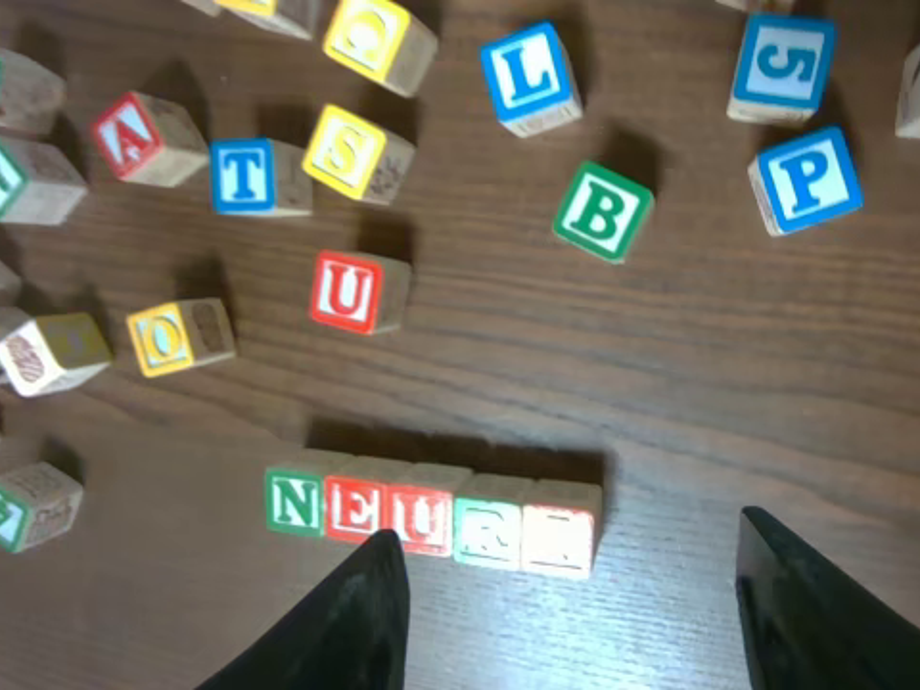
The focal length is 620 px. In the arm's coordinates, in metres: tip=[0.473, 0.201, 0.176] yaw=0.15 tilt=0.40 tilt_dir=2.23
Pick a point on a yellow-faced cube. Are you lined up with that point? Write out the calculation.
Yellow-faced cube: at (181, 328)
Where the gripper would land: (638, 390)
Offset right in the image ≈ -0.204 m
Offset up in the image ≈ 0.026 m
Image right, in the arm's axes = (cos(yaw), sin(yaw)) = (cos(0.15), sin(0.15)) = (0.989, 0.149)
Image up, in the arm's axes = (-sin(yaw), cos(yaw)) = (-0.149, 0.989)
Move = offset right * image right + offset up * image up = -0.204 * (0.989, 0.149) + 0.026 * (-0.149, 0.989) = (-0.206, -0.005) m
New position = tip + move = (0.473, 0.201) + (-0.206, -0.005) = (0.267, 0.196) m
Length of the move = sqrt((-0.206)^2 + (-0.005)^2) = 0.206 m
Lined up (within 0.02 m)? 0.206 >= 0.02, so no
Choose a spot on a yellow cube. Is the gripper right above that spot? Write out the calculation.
Yellow cube: at (380, 41)
Where the gripper would land: (638, 390)
Offset right in the image ≈ -0.101 m
Offset up in the image ≈ 0.142 m
Image right, in the arm's axes = (cos(yaw), sin(yaw)) = (cos(0.15), sin(0.15)) = (0.989, 0.149)
Image up, in the arm's axes = (-sin(yaw), cos(yaw)) = (-0.149, 0.989)
Move = offset right * image right + offset up * image up = -0.101 * (0.989, 0.149) + 0.142 * (-0.149, 0.989) = (-0.121, 0.125) m
New position = tip + move = (0.473, 0.201) + (-0.121, 0.125) = (0.352, 0.326) m
Length of the move = sqrt((-0.121)^2 + 0.125^2) = 0.174 m
Lined up (within 0.02 m)? 0.174 >= 0.02, so no
